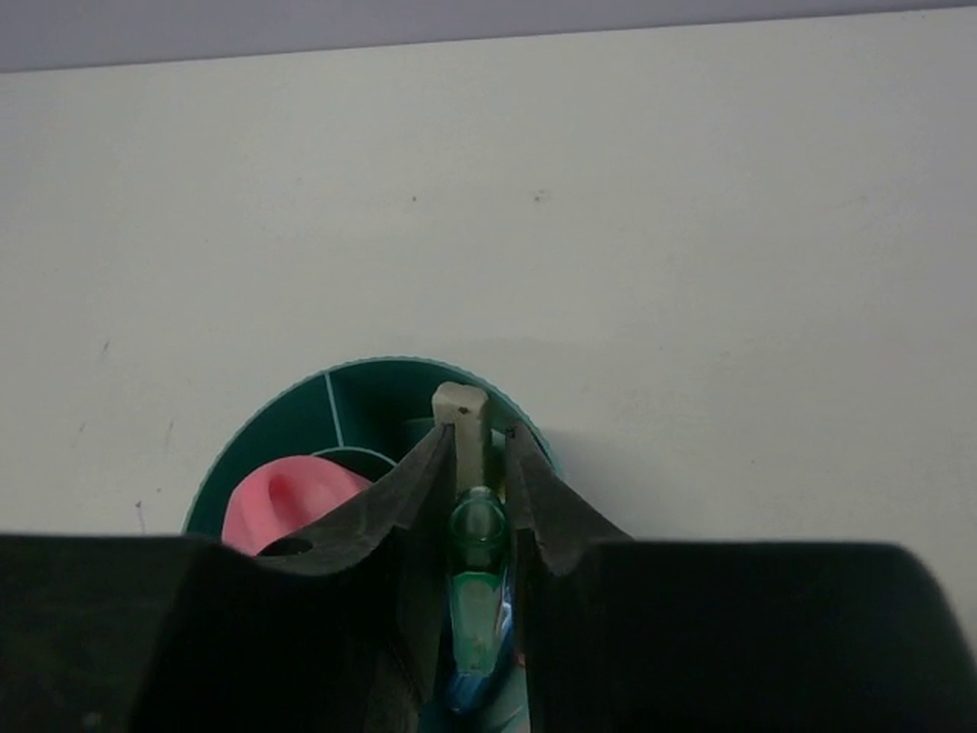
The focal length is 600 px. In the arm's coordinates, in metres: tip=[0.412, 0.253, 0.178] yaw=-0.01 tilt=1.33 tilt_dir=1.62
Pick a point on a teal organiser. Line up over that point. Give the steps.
Teal organiser: at (359, 390)
Spot straight below the gripper: (566, 543)
Error right in the image: about -0.073 m
Error up in the image: about 0.050 m
Image right, in the arm's axes = (cos(yaw), sin(yaw)) = (cos(-0.01), sin(-0.01)) = (1.000, -0.010)
Image up, in the arm's axes = (-sin(yaw), cos(yaw)) = (0.010, 1.000)
Move = error right * image right + error up * image up = -0.073 * (1.000, -0.010) + 0.050 * (0.010, 1.000) = (-0.072, 0.051) m
New position = tip + move = (0.412, 0.253) + (-0.072, 0.051) = (0.340, 0.304) m
Distance to move = sqrt((-0.072)^2 + 0.051^2) = 0.088 m
Lined up already (within 0.02 m)? 0.088 >= 0.02, so no
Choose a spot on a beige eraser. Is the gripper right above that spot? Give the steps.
Beige eraser: at (460, 413)
Spot straight below the gripper: (566, 543)
Error right in the image: about -0.026 m
Error up in the image: about 0.034 m
Image right, in the arm's axes = (cos(yaw), sin(yaw)) = (cos(-0.01), sin(-0.01)) = (1.000, -0.010)
Image up, in the arm's axes = (-sin(yaw), cos(yaw)) = (0.010, 1.000)
Move = error right * image right + error up * image up = -0.026 * (1.000, -0.010) + 0.034 * (0.010, 1.000) = (-0.026, 0.034) m
New position = tip + move = (0.412, 0.253) + (-0.026, 0.034) = (0.386, 0.287) m
Distance to move = sqrt((-0.026)^2 + 0.034^2) = 0.043 m
Lined up (within 0.02 m)? 0.043 >= 0.02, so no
